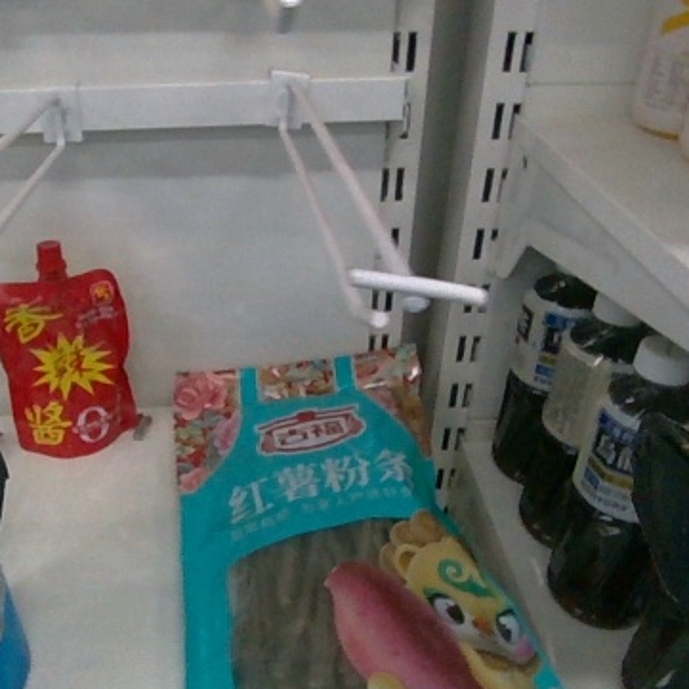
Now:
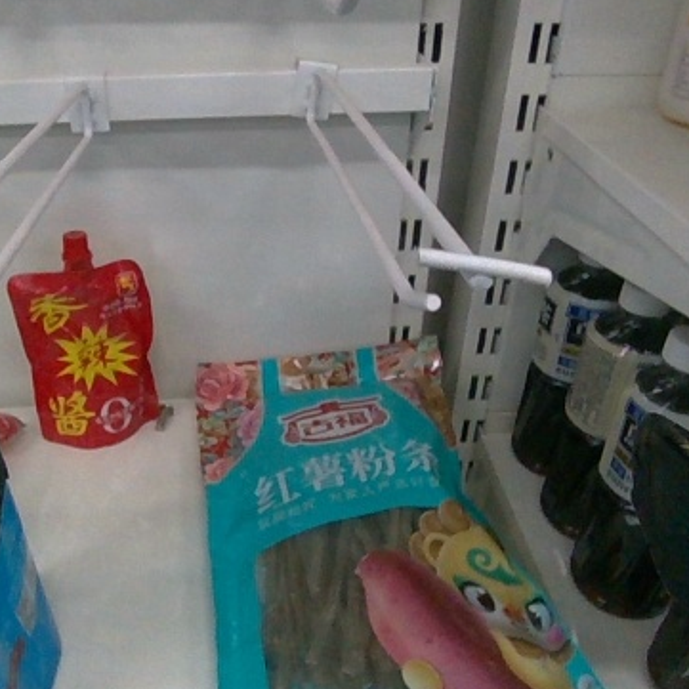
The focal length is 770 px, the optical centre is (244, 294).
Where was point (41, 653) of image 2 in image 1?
[8, 666]
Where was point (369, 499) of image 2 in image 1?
[341, 509]
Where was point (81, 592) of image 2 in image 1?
[52, 603]
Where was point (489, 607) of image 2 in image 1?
[458, 620]
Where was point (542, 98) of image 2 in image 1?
[517, 106]
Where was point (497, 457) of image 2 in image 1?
[477, 465]
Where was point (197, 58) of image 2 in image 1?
[170, 67]
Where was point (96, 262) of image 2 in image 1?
[70, 271]
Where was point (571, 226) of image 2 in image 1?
[546, 235]
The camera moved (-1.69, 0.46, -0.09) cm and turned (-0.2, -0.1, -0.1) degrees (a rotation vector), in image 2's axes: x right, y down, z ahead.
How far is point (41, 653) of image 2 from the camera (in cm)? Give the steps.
Match in image 1: (8, 666)
Lens distortion: small
Without the rotation = (8, 666) rotated by (0.2, 0.1, 0.1) degrees = (9, 662)
Parallax in x = 9 - 41 = -32 px
Pixels from centre = 9 - 244 = -235 px
Depth = (focal length · move right - pixels from centre · move ahead) / parallax = (770 · (-1.69) - (-235) · (-0.09)) / (-32) = (-1301.3 - 21.15) / (-32) = -1322.45 / (-32) = 41.3 cm
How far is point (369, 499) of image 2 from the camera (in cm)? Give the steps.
Match in image 1: (341, 509)
Lens distortion: small
Without the rotation = (341, 509) rotated by (0.2, 0.1, 0.1) degrees = (342, 506)
Parallax in x = 342 - 369 = -27 px
Pixels from centre = 342 - 244 = 98 px
Depth = (focal length · move right - pixels from centre · move ahead) / parallax = (770 · (-1.69) - 98 · (-0.09)) / (-27) = (-1301.3 - (-8.82)) / (-27) = -1292.48 / (-27) = 47.9 cm
